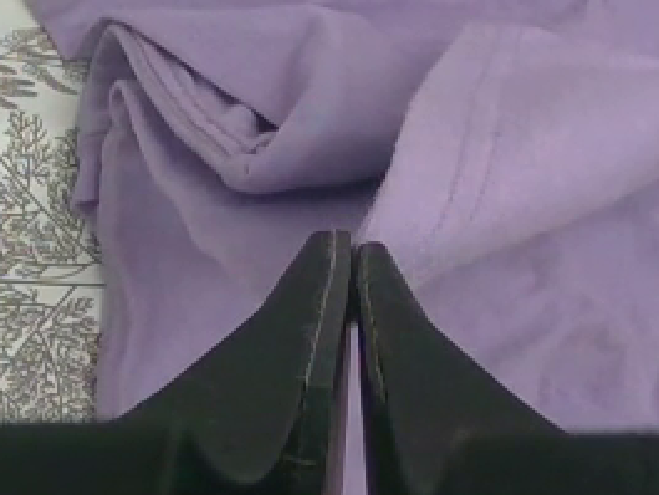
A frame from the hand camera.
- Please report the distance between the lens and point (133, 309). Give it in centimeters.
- 31 centimeters
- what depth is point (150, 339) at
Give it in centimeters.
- 31 centimeters
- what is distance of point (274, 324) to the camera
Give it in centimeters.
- 11 centimeters
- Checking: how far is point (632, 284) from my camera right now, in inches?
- 15 inches
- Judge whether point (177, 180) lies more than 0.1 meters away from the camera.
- Yes
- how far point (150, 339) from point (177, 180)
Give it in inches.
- 2 inches
